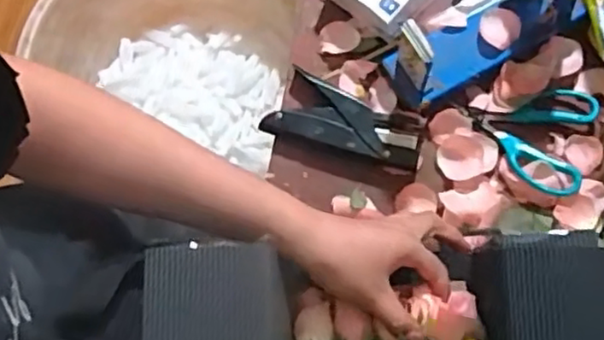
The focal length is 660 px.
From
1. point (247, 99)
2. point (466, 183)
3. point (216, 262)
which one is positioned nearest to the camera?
point (216, 262)

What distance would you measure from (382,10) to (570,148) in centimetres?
22.9

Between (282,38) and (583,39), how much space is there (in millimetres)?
898

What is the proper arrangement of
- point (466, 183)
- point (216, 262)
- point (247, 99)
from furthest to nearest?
point (247, 99) > point (466, 183) > point (216, 262)

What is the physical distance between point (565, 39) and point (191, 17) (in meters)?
1.014

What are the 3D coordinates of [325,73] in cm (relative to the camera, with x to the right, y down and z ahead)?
(2.5, -10.0, 68.7)

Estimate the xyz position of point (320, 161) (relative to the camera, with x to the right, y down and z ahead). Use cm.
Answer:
(1.9, -0.9, 65.8)

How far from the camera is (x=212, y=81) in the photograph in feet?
4.788

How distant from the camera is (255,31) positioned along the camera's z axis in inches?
58.11

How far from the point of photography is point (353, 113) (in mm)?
641

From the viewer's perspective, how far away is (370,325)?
1.724 feet

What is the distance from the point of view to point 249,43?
4.844 feet

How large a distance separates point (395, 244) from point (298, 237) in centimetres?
7.7

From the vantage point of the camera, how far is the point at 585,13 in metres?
0.632

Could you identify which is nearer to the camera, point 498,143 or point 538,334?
point 538,334

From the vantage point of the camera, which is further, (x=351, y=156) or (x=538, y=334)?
(x=351, y=156)

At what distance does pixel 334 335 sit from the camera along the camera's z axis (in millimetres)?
523

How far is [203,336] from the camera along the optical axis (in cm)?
45.6

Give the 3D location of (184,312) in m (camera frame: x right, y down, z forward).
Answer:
(-0.077, 0.093, 0.452)

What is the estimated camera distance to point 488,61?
0.630 metres

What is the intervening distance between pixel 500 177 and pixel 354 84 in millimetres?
172

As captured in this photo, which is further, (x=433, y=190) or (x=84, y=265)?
(x=433, y=190)

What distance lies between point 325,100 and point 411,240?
198 millimetres
